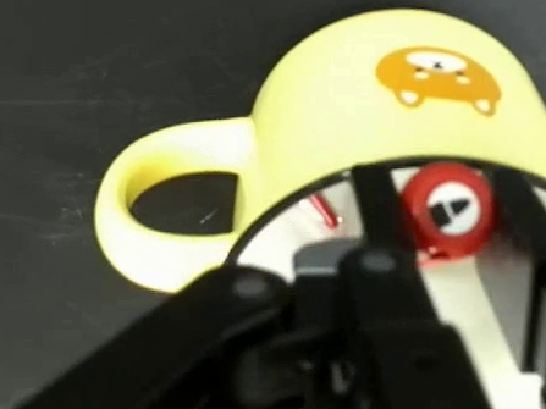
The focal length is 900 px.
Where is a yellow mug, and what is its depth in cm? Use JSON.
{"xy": [400, 86], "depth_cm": 20.6}
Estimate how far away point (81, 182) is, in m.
0.288
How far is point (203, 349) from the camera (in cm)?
10.7
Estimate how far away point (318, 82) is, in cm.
22.1
